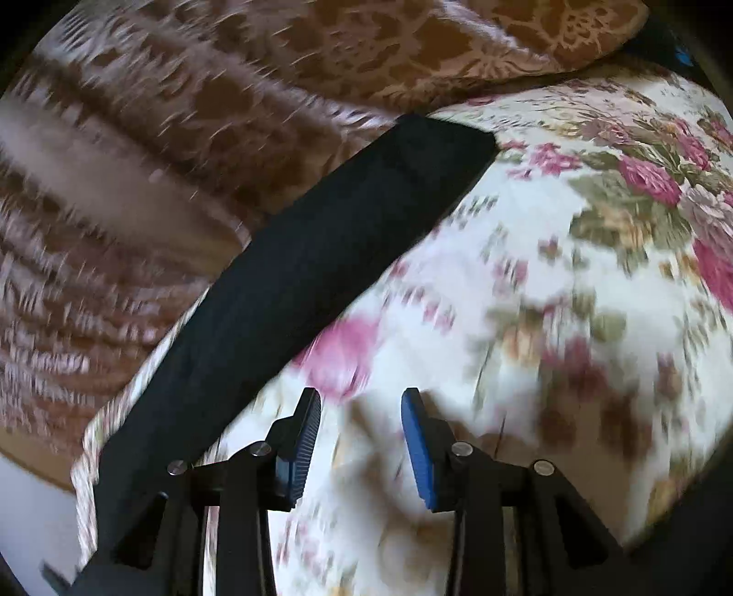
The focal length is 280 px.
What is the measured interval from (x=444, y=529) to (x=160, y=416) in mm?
245

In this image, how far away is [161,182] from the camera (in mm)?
211

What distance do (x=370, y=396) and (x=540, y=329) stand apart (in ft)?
0.295

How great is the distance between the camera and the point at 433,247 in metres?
0.169

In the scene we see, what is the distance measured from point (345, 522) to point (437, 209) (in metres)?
0.196

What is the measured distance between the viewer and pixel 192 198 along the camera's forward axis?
24.0 cm

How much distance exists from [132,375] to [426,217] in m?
0.632

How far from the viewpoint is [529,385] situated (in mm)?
100

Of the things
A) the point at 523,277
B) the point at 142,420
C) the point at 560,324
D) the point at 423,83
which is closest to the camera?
the point at 560,324

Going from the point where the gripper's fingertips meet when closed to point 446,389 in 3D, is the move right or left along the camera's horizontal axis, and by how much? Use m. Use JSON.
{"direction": "right", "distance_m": 0.038}

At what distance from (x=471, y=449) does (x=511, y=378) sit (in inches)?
1.84

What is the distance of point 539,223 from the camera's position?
0.429 feet

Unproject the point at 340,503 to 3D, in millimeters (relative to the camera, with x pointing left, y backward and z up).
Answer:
(10, -115, -89)

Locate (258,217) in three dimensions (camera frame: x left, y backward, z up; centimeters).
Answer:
(12.9, -32.2, 12.9)

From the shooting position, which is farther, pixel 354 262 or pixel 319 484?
pixel 354 262

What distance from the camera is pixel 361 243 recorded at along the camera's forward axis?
0.187 meters

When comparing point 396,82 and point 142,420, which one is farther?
point 396,82

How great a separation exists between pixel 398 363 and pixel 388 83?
1.078ft

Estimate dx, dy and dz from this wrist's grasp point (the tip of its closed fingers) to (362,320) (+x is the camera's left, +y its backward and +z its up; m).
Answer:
(0.000, -0.041, 0.036)

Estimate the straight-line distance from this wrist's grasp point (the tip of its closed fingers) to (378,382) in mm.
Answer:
16

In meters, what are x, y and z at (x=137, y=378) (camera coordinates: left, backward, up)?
(0.400, -0.378, -0.105)

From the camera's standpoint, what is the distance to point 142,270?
31.5cm

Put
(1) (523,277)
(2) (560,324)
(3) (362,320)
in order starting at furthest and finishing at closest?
(3) (362,320)
(1) (523,277)
(2) (560,324)

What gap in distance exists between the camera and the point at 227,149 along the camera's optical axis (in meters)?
0.252

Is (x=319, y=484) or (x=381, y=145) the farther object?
(x=381, y=145)

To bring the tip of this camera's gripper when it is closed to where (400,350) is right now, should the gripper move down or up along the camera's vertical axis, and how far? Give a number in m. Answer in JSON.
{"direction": "up", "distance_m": 0.020}

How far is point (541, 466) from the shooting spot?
0.206 ft
